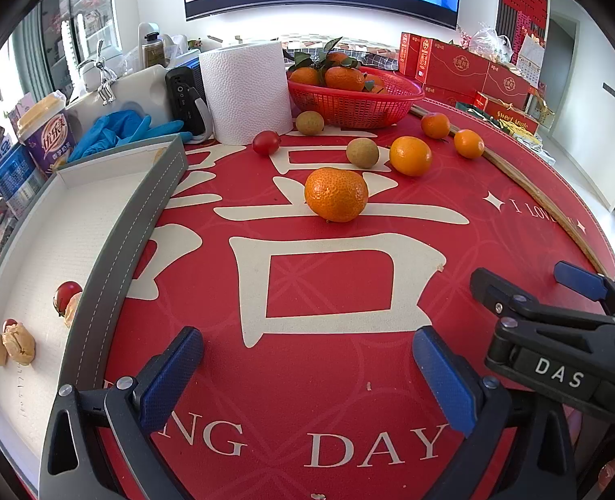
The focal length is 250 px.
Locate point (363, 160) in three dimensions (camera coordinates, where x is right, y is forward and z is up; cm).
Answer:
(4.5, 18.5, 7.1)

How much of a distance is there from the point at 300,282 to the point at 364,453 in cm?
9.2

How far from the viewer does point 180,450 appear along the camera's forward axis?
75 millimetres

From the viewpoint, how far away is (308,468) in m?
0.075

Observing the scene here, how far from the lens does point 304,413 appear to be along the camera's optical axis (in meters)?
0.091

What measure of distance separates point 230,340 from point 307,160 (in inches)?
6.18

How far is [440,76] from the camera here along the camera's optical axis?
960mm

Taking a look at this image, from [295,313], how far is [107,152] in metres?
0.247

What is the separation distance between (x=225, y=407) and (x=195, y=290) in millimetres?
66

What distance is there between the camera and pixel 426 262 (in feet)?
0.457

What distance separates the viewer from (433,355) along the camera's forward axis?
0.084m

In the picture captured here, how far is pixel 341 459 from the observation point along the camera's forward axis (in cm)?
7.7

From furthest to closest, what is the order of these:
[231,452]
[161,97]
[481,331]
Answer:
[161,97], [481,331], [231,452]

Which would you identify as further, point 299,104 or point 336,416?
point 299,104

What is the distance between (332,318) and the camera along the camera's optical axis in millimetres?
119

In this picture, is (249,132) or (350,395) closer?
(350,395)

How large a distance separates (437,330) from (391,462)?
7.1cm

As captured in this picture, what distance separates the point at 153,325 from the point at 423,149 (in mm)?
222

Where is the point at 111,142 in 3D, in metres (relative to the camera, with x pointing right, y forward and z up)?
(-0.215, 0.192, 0.121)

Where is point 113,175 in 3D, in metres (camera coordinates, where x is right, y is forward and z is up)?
(-0.207, 0.198, 0.082)

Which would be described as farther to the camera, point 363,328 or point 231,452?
point 363,328

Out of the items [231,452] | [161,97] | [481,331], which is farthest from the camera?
[161,97]

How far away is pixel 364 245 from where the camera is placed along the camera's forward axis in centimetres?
14.7
